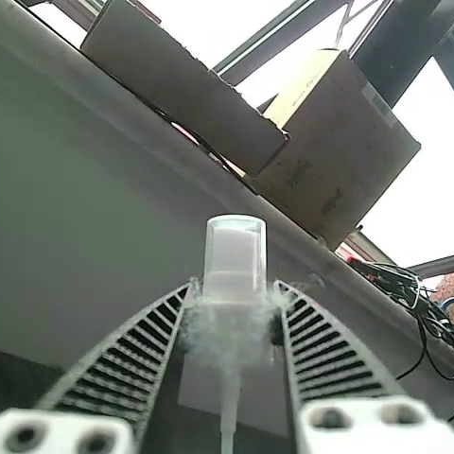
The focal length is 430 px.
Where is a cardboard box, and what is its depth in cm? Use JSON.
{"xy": [348, 148], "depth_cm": 55.1}
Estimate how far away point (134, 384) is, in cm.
9.1
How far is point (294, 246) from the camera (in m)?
0.510
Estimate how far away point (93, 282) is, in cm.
41.0
